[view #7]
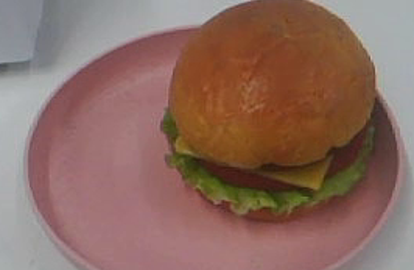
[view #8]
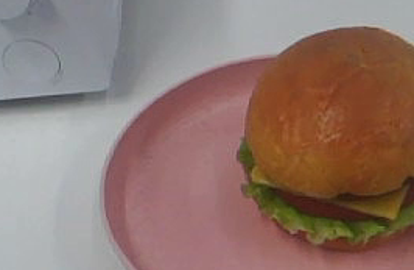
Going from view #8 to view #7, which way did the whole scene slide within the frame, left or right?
left
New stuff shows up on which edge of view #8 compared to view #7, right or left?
left
